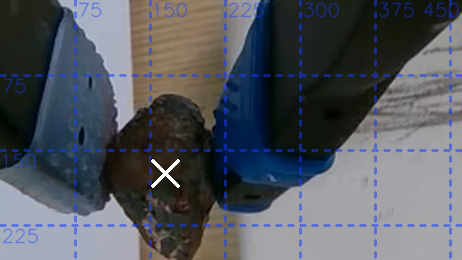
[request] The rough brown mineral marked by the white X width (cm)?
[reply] 2.0 cm.
